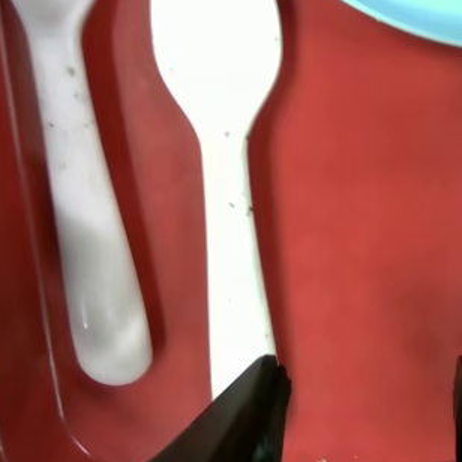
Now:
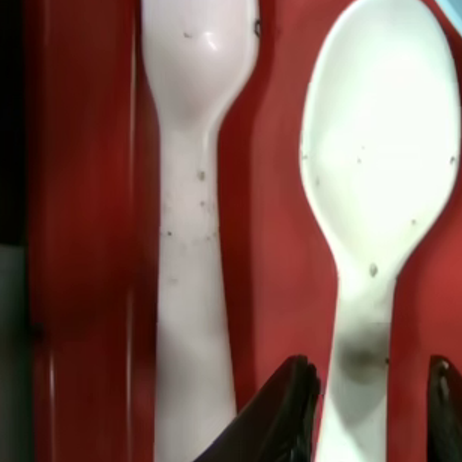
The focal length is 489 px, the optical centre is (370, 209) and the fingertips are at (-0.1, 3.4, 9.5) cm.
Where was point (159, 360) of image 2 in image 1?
[62, 242]
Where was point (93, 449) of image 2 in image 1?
[14, 331]
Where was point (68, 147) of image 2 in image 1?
out of view
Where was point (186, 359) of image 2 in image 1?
[86, 237]
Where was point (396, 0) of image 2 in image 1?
out of view
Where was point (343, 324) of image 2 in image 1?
[210, 181]
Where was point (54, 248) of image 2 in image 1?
out of view
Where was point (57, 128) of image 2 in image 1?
out of view
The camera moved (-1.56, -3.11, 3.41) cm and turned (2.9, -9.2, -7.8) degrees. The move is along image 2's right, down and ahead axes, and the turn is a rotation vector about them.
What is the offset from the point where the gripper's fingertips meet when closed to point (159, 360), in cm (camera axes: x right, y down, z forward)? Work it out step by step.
Match in image 1: (62, 242)
Lens distortion: small
With the camera's turn undone = (62, 242) rotated by (-2.9, 9.2, 7.8) degrees = (159, 229)
Shift in y = 229 − 360 = -131 px
Pixels from centre = 229 − 209 = 20 px
Depth = (focal length × move down − pixels from centre × move ahead) ÷ shift = (489 × (-3.11) − 20 × 3.41) ÷ (-131) = (-1520.79 − 68.2) ÷ (-131) = -1588.99 ÷ (-131) = 12.1 cm
Right of the camera = (x − centre x) × depth ÷ focal length = (159 − 370) × 12.1 ÷ 489 = -5.2 cm
Down from the camera = (y − centre y) × depth ÷ focal length = (360 − 209) × 12.1 ÷ 489 = 3.7 cm
Offset = (right, down, depth) − fingertips = (-5.2, 3.7, 12.1) − (-0.1, 3.4, 9.5) = (-5.1, 0.3, 2.6) cm
Would closing now pinch that exact spot? no
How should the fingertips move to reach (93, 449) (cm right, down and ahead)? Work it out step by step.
Match in image 1: (14, 331)
Lens distortion: small
With the camera's turn undone = (14, 331) rotated by (-2.9, 9.2, 7.8) degrees = (106, 304)
Shift in y = 304 − 449 = -145 px
Pixels from centre = 304 − 209 = 95 px
Depth = (focal length × move down − pixels from centre × move ahead) ÷ shift = (489 × (-3.11) − 95 × 3.41) ÷ (-145) = (-1520.79 − 323.95) ÷ (-145) = -1844.74 ÷ (-145) = 12.7 cm
Right of the camera = (x − centre x) × depth ÷ focal length = (93 − 370) × 12.7 ÷ 489 = -7.2 cm
Down from the camera = (y − centre y) × depth ÷ focal length = (449 − 209) × 12.7 ÷ 489 = 6.2 cm
Offset = (right, down, depth) − fingertips = (-7.2, 6.2, 12.7) − (-0.1, 3.4, 9.5) = (-7.1, 2.8, 3.2) cm
Would closing now pinch that exact spot? no
